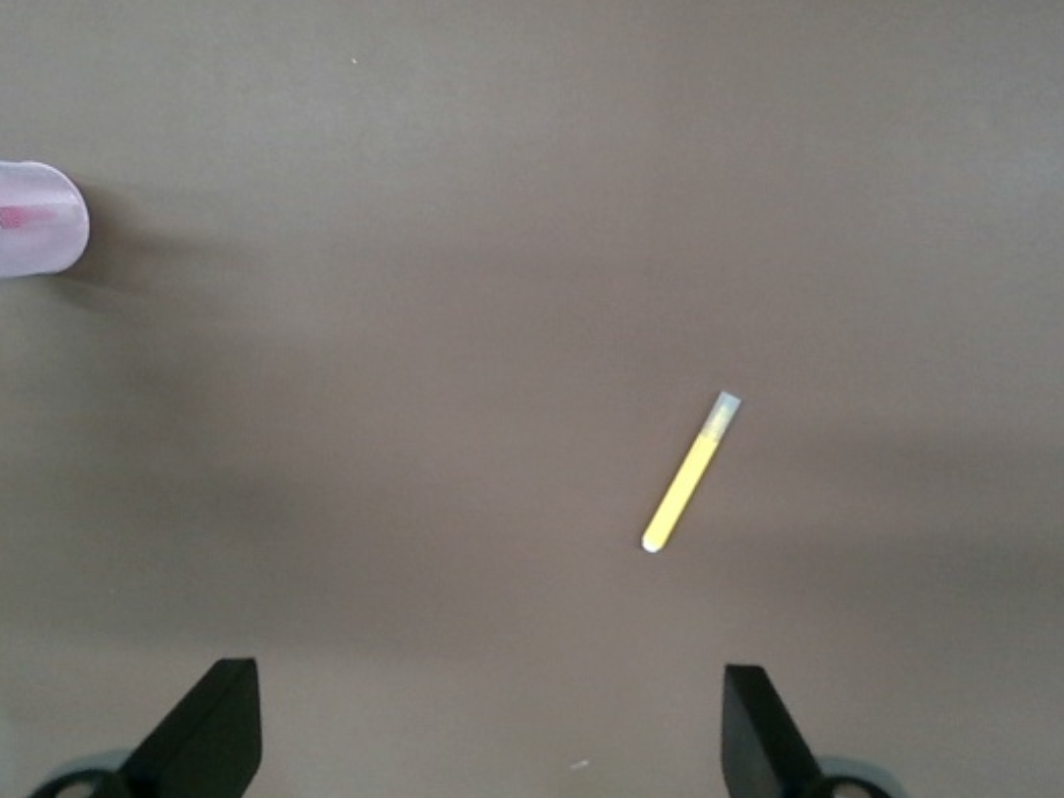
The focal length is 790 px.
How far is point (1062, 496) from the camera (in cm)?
55.5
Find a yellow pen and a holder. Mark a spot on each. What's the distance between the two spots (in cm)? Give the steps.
Yellow pen: pixel (689, 476), depth ≈ 57.4 cm
Holder: pixel (57, 240), depth ≈ 55.0 cm
Offset in the image plane ≈ 47.9 cm
Depth offset = 57.4 - 55.0 = 2.4 cm
Straight-line distance = sqrt(offset in the image plane^2 + depth offset^2) = sqrt(47.9^2 + 2.4^2) = 48.0 cm
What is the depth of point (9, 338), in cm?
60.7
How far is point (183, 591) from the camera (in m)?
0.635
